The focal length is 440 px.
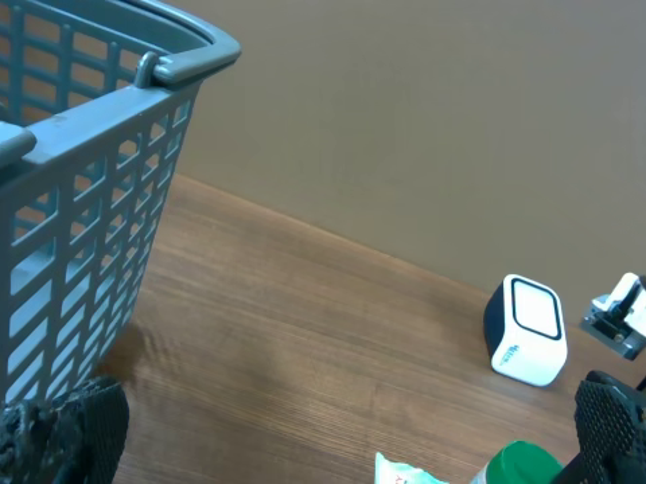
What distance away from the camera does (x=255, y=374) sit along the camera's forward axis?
1.402ft

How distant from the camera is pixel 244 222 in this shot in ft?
2.131

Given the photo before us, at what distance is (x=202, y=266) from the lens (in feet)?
1.758

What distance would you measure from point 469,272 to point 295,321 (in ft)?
1.090

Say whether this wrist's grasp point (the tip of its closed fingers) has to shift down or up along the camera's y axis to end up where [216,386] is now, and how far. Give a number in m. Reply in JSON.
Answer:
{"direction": "down", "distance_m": 0.097}

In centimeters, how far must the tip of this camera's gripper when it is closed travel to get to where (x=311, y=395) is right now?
35.1

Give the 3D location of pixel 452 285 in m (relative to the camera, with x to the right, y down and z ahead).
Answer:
(0.209, 0.070, 0.690)

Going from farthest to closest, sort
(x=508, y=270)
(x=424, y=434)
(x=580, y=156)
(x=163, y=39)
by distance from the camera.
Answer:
(x=508, y=270) > (x=580, y=156) > (x=424, y=434) > (x=163, y=39)

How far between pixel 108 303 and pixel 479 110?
1.647 ft

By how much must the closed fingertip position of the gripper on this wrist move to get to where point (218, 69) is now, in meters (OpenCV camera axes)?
(-0.067, -0.136, 0.167)

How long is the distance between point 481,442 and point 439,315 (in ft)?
0.654

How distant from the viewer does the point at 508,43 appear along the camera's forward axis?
53.5 cm

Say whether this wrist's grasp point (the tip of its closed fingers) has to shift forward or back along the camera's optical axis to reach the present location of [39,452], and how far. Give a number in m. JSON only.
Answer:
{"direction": "back", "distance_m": 0.024}

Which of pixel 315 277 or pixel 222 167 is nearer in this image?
pixel 315 277

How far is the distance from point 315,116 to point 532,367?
44.4 cm

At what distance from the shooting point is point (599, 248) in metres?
0.638

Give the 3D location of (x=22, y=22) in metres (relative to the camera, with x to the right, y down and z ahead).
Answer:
(-0.221, -0.162, 0.335)

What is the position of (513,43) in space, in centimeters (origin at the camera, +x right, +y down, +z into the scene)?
(24.1, -25.1, 53.4)

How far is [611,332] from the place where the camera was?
0.906ft

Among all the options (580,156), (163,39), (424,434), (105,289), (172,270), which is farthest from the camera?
(580,156)

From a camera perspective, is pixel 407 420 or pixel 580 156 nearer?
pixel 407 420

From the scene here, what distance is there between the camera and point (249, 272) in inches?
21.95

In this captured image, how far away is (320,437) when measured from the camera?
39.1cm

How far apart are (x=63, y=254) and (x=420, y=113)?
19.84 inches

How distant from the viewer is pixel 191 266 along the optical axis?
52.9 centimetres

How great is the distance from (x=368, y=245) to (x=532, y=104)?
315mm

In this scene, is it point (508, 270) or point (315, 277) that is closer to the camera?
point (315, 277)
